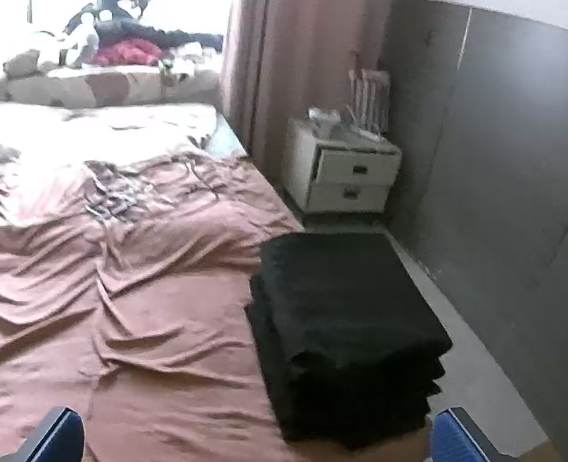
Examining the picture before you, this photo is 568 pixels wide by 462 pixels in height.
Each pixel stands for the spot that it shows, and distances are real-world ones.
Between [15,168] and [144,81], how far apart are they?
0.946 m

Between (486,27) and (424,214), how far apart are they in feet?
3.087

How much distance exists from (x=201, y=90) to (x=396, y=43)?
1058mm

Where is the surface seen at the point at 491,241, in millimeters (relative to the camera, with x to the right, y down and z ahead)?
(858, 21, 1597)

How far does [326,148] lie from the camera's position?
190.7 centimetres

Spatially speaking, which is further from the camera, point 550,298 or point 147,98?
point 147,98

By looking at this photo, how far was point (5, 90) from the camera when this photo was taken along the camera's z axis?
1.521 metres

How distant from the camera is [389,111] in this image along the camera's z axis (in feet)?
7.117

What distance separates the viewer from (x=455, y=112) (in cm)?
174.2

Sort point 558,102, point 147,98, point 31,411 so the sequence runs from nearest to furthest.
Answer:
point 31,411 → point 558,102 → point 147,98

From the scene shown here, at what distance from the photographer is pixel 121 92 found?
178.8cm

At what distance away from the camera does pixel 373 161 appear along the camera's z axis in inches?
79.62

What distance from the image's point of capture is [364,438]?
0.487 meters

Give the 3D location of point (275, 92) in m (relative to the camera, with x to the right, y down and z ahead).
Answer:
(-0.037, -0.707, 2.075)

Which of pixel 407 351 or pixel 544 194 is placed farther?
pixel 544 194

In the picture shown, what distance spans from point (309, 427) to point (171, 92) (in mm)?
1838

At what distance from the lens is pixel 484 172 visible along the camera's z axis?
1.623 meters

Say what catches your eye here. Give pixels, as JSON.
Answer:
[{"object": "folded pants", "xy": [347, 336]}, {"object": "bed", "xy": [25, 324]}]
